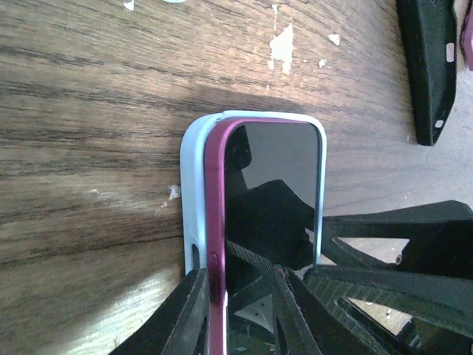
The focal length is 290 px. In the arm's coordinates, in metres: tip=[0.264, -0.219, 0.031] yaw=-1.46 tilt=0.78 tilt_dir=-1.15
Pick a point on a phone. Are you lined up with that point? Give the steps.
Phone: pixel (264, 159)
Where the gripper would land, going straight down: (225, 276)
Error right in the image ≈ 0.023 m
Error up in the image ≈ 0.039 m
Image right, in the arm's axes = (cos(yaw), sin(yaw)) = (cos(-1.46), sin(-1.46)) = (0.111, -0.994)
Image up, in the arm's axes = (-sin(yaw), cos(yaw)) = (0.994, 0.111)
Move = error right · image right + error up · image up = 0.023 · (0.111, -0.994) + 0.039 · (0.994, 0.111) = (0.041, -0.019) m
Target = tip + move = (0.264, -0.219) + (0.041, -0.019) = (0.305, -0.238) m
Length of the move = √(0.041² + (-0.019)²) = 0.045 m
Lined up (within 0.02 m)? 0.045 ≥ 0.02, so no
